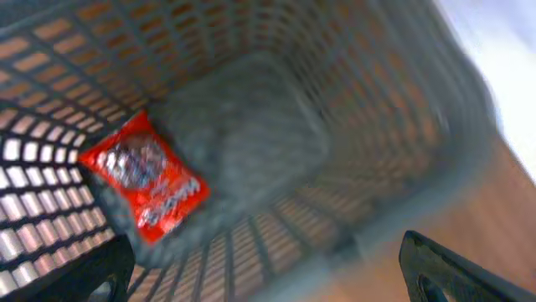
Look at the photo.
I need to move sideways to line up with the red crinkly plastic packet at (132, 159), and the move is nineteen centimetres to the left.
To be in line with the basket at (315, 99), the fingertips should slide seven centimetres to the right.
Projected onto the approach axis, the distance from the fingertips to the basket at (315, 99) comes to thirty-four centimetres.
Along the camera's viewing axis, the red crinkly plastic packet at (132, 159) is thirty-eight centimetres out.
